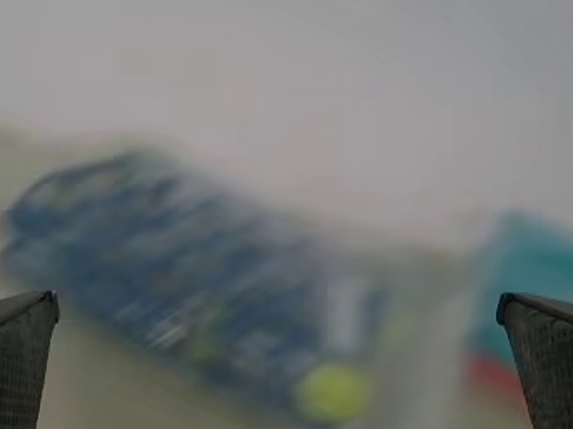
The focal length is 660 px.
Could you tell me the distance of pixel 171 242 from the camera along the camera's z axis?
42.2cm

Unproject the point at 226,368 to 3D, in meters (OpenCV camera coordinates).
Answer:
(-0.038, 0.096, 0.407)

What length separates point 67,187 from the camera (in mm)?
435

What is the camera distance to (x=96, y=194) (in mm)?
435

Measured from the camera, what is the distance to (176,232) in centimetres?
42.6

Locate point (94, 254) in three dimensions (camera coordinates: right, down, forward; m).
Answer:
(-0.123, 0.026, 0.413)

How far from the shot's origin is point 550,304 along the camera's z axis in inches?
3.74

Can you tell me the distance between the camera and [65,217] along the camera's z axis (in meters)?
0.423

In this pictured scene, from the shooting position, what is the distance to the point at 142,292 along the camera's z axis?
0.407 meters

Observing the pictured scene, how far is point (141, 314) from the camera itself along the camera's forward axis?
40.7 cm

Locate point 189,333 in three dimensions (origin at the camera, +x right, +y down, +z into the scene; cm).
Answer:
(-6.1, 7.4, 40.5)

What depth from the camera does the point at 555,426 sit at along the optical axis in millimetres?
91
